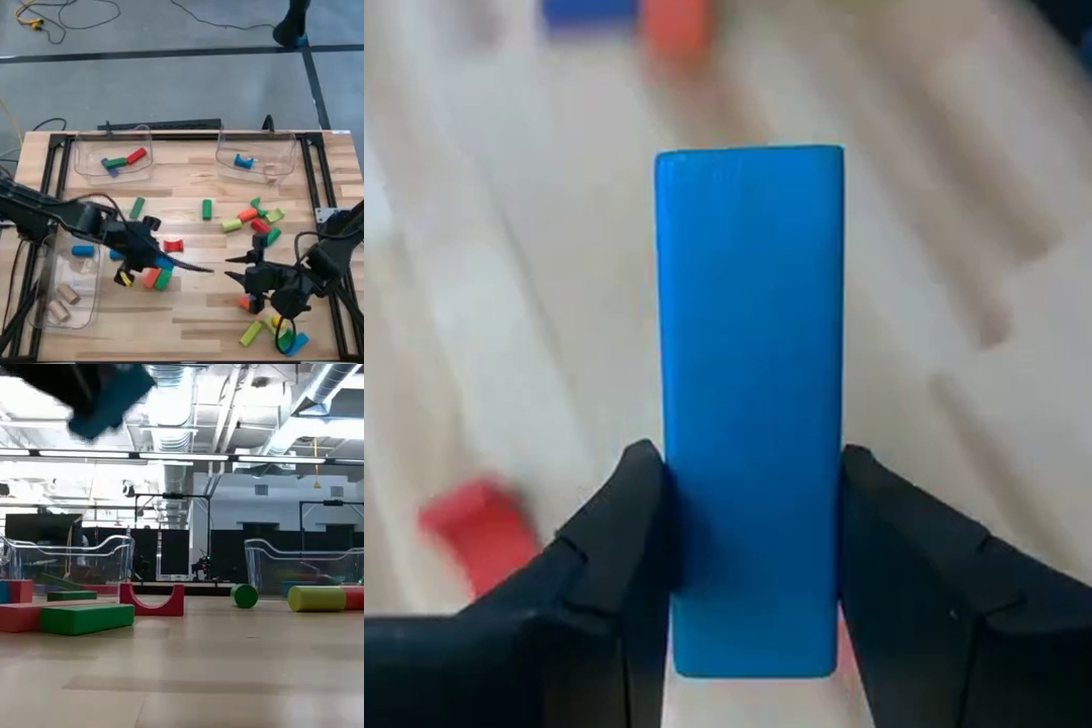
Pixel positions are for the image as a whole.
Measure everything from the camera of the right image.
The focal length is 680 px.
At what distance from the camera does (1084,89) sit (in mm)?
328

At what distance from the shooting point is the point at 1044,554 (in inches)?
10.19

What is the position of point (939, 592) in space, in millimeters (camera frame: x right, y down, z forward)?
(20, 22, 67)

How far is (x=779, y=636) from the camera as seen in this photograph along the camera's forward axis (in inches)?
3.78

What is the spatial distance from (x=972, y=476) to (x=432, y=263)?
0.812 ft

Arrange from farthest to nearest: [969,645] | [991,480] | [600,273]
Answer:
[600,273]
[991,480]
[969,645]

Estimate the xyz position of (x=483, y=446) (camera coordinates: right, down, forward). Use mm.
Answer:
(-101, 34, 273)

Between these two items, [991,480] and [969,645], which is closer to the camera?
[969,645]

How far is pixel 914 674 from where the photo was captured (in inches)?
2.86

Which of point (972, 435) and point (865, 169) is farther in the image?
point (865, 169)

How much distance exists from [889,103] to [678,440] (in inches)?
11.10

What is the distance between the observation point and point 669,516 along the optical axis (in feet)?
0.304

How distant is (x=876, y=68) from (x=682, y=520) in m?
0.301

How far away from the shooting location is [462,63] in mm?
340

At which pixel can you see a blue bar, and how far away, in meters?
[749, 342], 0.091 meters

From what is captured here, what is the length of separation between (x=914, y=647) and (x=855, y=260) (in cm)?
24.2

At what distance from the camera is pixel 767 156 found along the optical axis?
89mm

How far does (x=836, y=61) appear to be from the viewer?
336 millimetres
